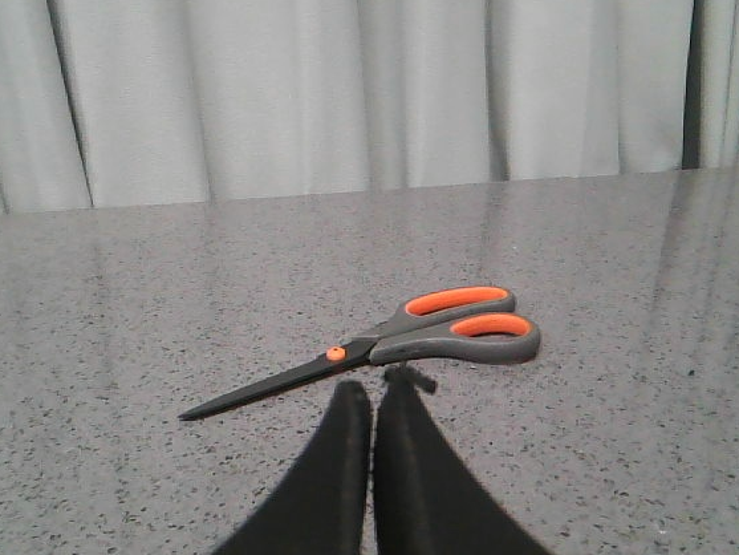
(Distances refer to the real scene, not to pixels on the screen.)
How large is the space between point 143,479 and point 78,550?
0.036 meters

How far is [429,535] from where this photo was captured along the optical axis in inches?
2.79

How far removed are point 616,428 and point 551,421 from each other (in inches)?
1.06

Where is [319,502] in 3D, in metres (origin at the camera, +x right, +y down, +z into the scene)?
(-0.006, 0.026, 0.077)

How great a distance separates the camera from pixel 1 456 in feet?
0.904

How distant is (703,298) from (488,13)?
369 mm

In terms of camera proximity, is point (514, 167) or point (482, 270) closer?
point (482, 270)

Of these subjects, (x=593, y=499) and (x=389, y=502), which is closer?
(x=389, y=502)

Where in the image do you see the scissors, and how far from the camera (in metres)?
[401,345], 0.343 metres

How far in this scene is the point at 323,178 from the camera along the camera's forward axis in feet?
2.072

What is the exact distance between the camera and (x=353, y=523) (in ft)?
0.240

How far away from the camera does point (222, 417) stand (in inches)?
11.72

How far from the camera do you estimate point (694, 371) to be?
329mm

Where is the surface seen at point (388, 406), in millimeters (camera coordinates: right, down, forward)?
(3, 20, 102)

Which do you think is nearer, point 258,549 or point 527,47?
point 258,549

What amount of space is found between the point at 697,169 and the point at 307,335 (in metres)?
0.548

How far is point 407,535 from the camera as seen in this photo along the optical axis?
0.073m

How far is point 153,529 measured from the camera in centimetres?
23.7
